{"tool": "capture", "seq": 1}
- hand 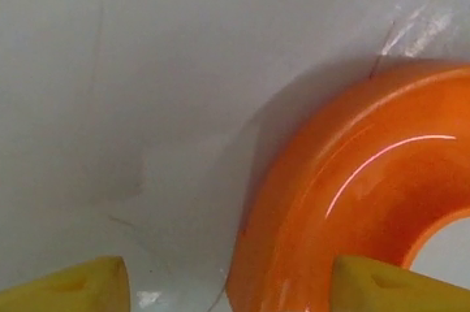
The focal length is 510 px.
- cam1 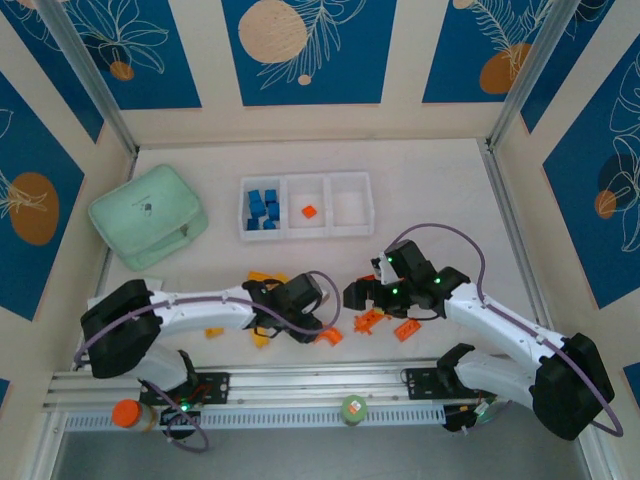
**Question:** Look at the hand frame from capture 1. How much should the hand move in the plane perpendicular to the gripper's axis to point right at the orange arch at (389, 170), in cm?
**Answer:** right by 3.4 and up by 1.0

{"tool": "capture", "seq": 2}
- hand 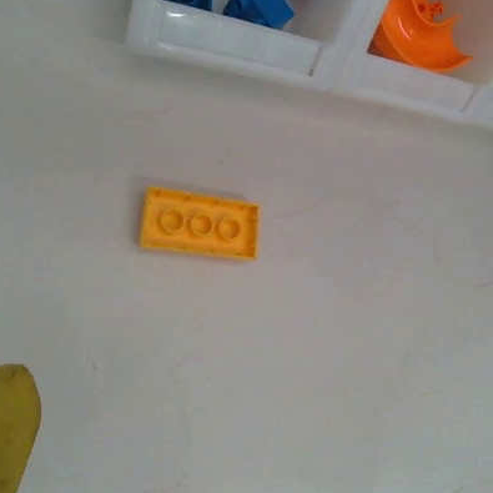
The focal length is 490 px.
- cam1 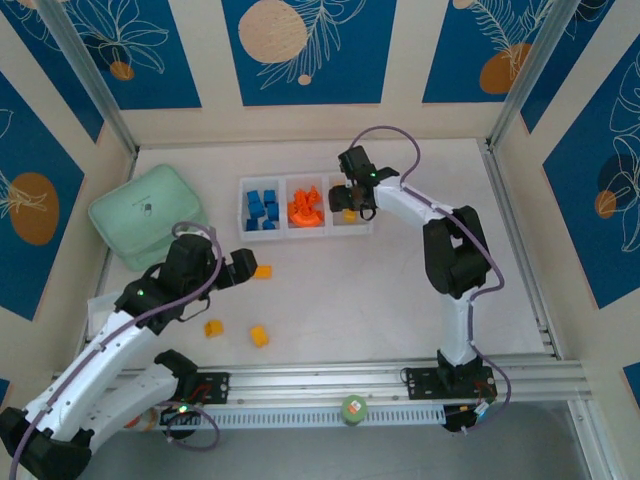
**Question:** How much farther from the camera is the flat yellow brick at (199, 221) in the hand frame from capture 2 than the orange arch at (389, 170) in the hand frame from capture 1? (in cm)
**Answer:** 15.3

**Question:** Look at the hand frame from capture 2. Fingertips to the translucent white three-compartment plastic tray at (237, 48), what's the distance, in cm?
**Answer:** 21.0

